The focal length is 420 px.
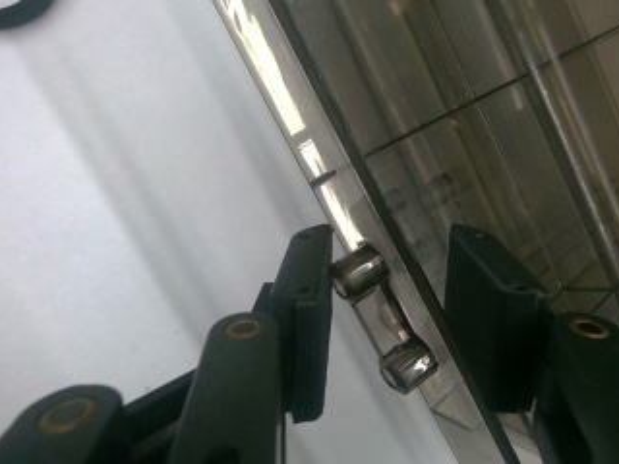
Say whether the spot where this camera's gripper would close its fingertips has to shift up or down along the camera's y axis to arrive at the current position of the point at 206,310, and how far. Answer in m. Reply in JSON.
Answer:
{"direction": "down", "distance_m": 0.025}

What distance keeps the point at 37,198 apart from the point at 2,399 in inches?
2.69

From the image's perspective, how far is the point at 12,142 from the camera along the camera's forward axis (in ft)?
0.51

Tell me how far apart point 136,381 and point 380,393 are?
0.10 m

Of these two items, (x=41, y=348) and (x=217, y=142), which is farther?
(x=217, y=142)

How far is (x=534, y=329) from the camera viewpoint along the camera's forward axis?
69mm

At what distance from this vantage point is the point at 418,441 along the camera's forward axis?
0.20 meters

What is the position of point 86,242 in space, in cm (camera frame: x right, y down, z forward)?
(-8.1, 0.4, 15.9)

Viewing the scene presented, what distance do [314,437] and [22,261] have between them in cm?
13.1

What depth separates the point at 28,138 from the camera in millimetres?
156

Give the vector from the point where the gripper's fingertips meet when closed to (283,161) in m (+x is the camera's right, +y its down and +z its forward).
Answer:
(-0.029, -0.037, 0.073)

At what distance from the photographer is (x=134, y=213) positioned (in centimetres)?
16.5

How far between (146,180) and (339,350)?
10.7 cm

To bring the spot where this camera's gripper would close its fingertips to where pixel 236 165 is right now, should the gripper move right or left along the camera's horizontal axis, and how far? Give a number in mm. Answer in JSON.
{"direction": "left", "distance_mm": 48}

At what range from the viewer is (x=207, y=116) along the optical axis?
0.18 meters

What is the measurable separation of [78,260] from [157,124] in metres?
0.06

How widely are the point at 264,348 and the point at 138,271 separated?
115mm

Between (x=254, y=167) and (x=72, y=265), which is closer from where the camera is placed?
(x=72, y=265)

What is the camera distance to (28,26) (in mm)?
158

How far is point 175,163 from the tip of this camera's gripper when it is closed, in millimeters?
98

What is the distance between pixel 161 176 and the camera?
0.554 ft

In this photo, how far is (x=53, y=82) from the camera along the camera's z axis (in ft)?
0.52

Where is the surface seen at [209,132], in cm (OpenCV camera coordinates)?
(-4.0, -4.1, 17.6)

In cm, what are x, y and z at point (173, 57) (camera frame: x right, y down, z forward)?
(-5.4, -7.0, 17.3)
